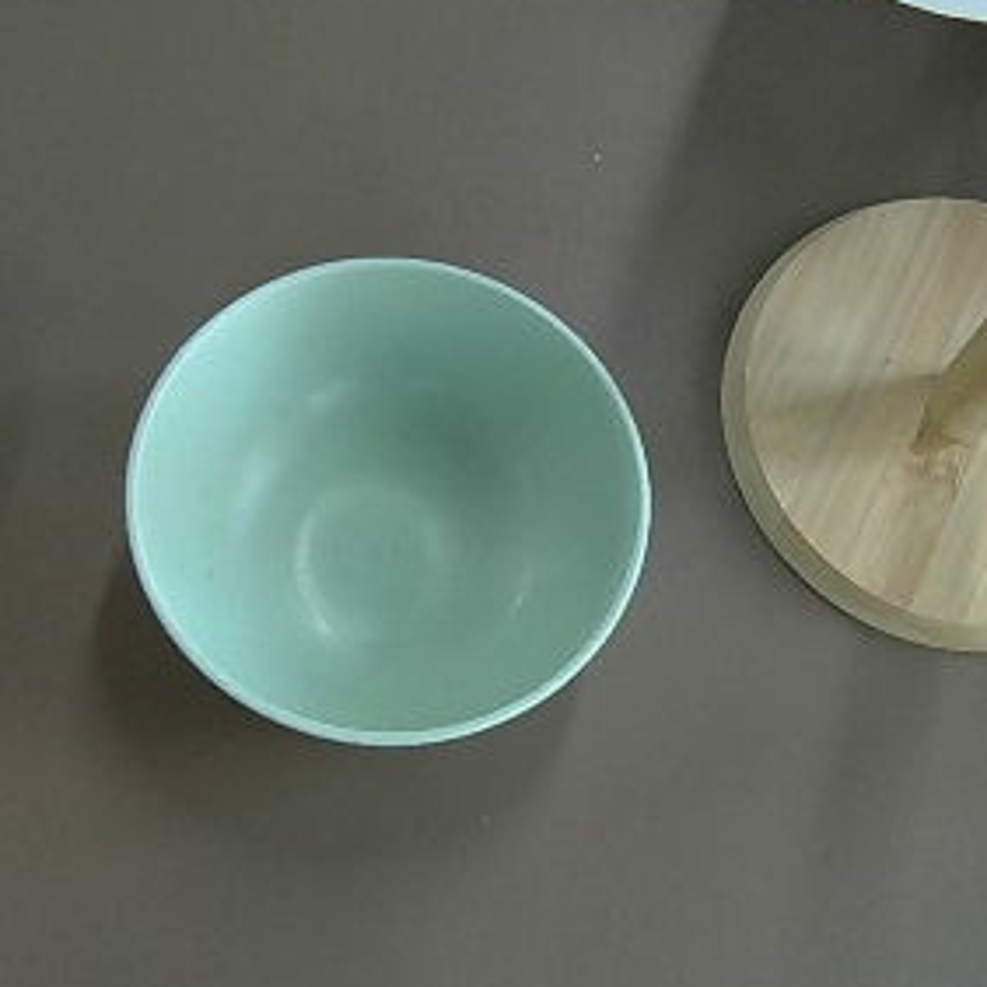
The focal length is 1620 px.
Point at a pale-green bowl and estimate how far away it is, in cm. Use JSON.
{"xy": [390, 491], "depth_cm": 46.7}
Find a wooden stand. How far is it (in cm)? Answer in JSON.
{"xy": [950, 386], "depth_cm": 47.7}
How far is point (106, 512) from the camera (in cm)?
46.4
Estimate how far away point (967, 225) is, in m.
0.521
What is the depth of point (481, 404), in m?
0.459
